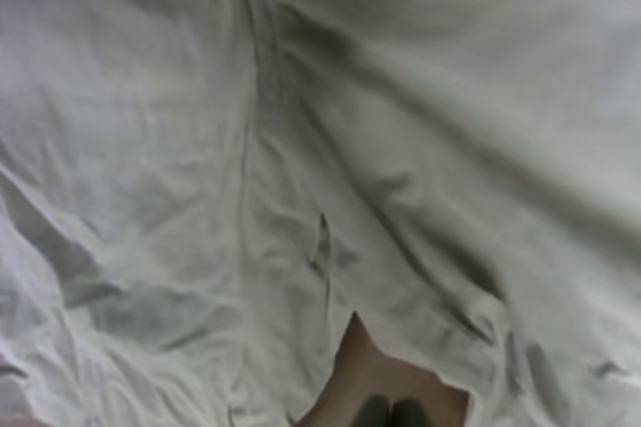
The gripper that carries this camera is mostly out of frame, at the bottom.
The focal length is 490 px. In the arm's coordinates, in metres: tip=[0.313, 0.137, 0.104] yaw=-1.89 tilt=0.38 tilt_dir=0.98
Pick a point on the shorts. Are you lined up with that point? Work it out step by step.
Shorts: at (592, 199)
Spot straight below the gripper: (494, 244)
Error right in the picture ≈ 0.034 m
Error up in the picture ≈ 0.022 m
Picture right, in the arm's axes = (cos(yaw), sin(yaw)) = (cos(-1.89), sin(-1.89)) = (-0.314, -0.949)
Picture up, in the arm's axes = (-sin(yaw), cos(yaw)) = (0.949, -0.314)
Move = error right × picture right + error up × picture up = 0.034 × (-0.314, -0.949) + 0.022 × (0.949, -0.314) = (0.010, -0.039) m
Goal = tip + move = (0.313, 0.137) + (0.010, -0.039) = (0.323, 0.098) m
Distance to move = √(0.010² + (-0.039)²) = 0.040 m
Lined up (within 0.02 m)? 0.040 ≥ 0.02, so no
